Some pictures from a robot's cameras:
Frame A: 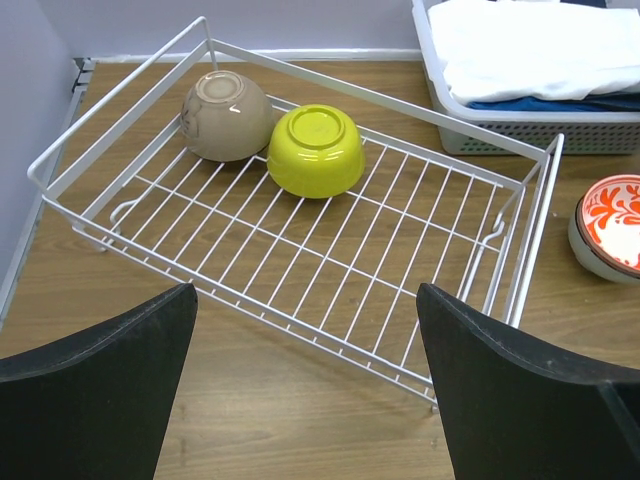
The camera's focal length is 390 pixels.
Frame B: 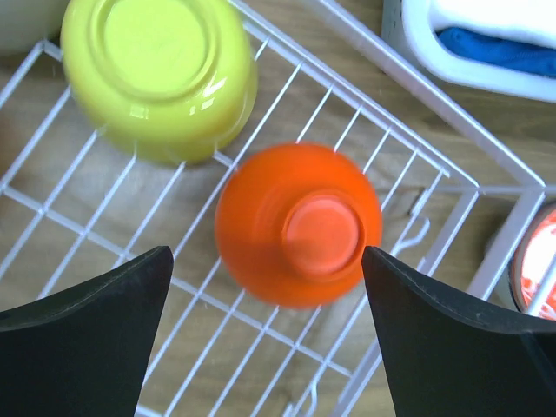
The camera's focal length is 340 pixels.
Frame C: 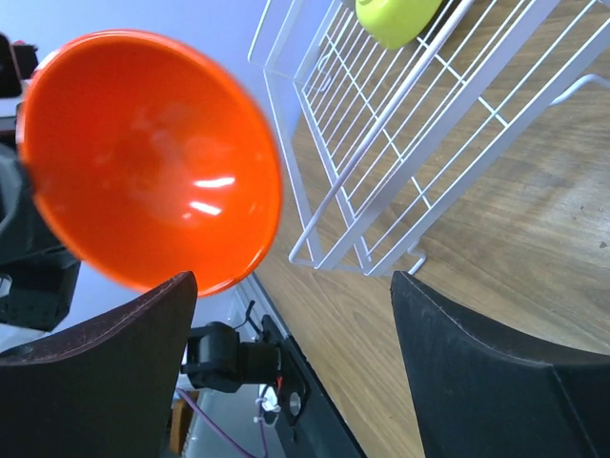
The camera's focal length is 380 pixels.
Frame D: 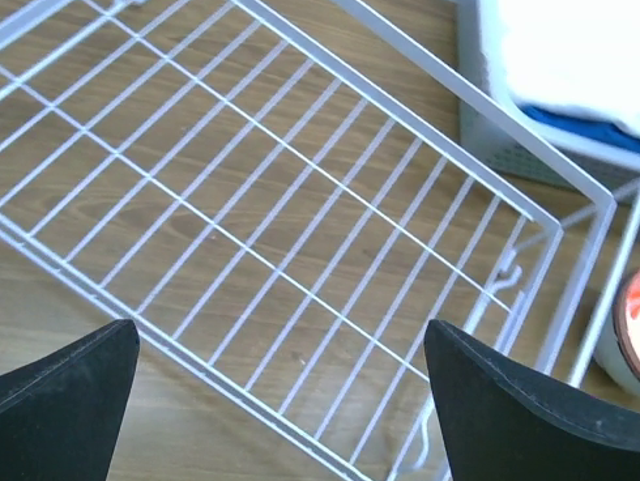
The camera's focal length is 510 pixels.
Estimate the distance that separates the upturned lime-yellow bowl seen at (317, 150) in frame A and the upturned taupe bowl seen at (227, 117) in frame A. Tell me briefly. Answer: Approximately 10.7 centimeters.
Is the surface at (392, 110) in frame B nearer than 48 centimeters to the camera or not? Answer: Yep.
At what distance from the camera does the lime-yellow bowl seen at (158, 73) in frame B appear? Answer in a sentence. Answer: The lime-yellow bowl seen at (158, 73) in frame B sits about 16.4 centimeters away.
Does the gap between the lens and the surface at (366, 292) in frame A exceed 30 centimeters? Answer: Yep.
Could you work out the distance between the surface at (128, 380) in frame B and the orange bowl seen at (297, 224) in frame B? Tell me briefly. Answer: Around 10.1 centimeters.
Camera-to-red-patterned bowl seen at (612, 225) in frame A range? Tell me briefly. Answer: Looks like 43.2 centimeters.
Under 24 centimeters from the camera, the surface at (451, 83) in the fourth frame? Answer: Nope.
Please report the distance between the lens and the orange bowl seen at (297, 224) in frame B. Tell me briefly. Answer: Around 17.6 centimeters.
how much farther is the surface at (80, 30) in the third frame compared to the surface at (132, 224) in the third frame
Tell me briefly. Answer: 40.1 centimeters, approximately.
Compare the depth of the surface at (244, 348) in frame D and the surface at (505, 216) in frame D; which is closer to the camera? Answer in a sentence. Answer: The surface at (244, 348) in frame D is closer to the camera.
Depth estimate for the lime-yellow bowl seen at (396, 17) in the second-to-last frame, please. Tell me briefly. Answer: Roughly 35.7 centimeters from the viewpoint.
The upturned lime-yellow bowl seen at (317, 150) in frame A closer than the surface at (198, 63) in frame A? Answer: Yep.
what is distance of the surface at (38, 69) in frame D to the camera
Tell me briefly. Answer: Looks like 37.0 centimeters.
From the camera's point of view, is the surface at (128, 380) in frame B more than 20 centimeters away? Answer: Nope.
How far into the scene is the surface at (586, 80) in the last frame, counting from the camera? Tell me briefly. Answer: Roughly 39.3 centimeters from the viewpoint.
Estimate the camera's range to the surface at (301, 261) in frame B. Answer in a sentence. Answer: The depth is 17.8 centimeters.
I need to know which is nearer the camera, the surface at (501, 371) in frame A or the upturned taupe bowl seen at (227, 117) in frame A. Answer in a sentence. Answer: The surface at (501, 371) in frame A is the nearer one.
